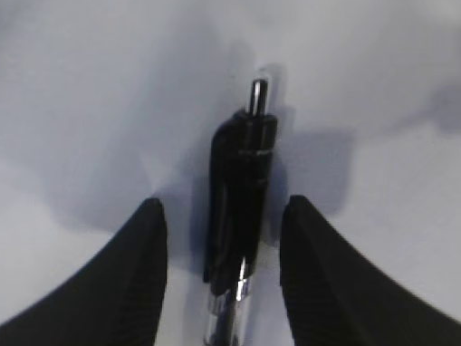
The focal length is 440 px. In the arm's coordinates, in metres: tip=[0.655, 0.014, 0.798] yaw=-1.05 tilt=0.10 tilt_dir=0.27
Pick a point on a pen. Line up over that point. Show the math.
Pen: at (240, 179)
Spot straight below the gripper: (221, 210)
Error right in the image ≈ 0.005 m
Error up in the image ≈ 0.012 m
Image right, in the arm's axes = (cos(yaw), sin(yaw)) = (cos(-1.05), sin(-1.05)) = (0.498, -0.867)
Image up, in the arm's axes = (-sin(yaw), cos(yaw)) = (0.867, 0.498)
Move = error right * image right + error up * image up = 0.005 * (0.498, -0.867) + 0.012 * (0.867, 0.498) = (0.013, 0.002) m
New position = tip + move = (0.655, 0.014) + (0.013, 0.002) = (0.668, 0.016) m
Distance to move = sqrt(0.013^2 + 0.002^2) = 0.013 m
Lined up before the move (within 0.02 m)? 0.013 < 0.02, so yes
